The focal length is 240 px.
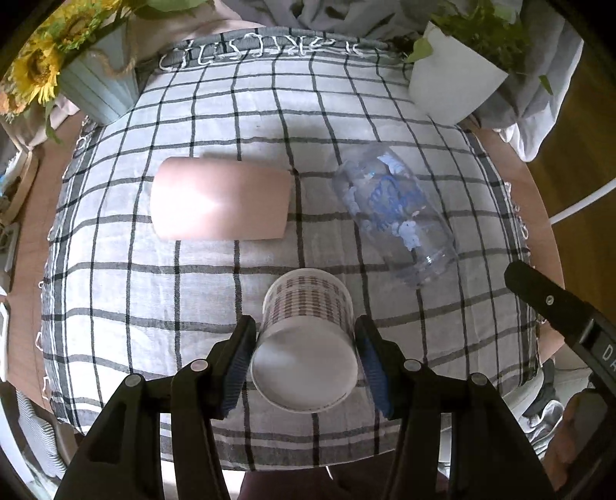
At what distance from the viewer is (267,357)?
9.3cm

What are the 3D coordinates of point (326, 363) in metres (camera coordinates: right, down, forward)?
(0.009, 0.043, 0.093)

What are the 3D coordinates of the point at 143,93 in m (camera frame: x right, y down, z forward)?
(-0.288, -0.299, 0.263)

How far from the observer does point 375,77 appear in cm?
30.8

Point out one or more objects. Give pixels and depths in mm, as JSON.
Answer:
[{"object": "white patterned paper cup", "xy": [304, 342], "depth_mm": 93}]

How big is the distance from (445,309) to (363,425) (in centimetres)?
14.4

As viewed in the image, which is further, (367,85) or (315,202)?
(367,85)

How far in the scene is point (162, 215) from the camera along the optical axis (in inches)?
5.97

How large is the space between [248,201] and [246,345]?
0.106 m

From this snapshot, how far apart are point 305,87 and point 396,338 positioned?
1.147 ft

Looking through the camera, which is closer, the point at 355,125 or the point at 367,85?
the point at 355,125

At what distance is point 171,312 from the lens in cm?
19.0

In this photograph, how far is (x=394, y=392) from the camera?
0.066m

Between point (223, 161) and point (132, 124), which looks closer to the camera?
point (223, 161)

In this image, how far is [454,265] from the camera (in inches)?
8.93

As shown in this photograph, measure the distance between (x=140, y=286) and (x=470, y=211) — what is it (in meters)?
0.395

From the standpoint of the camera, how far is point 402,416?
62mm

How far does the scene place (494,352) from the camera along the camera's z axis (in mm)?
204
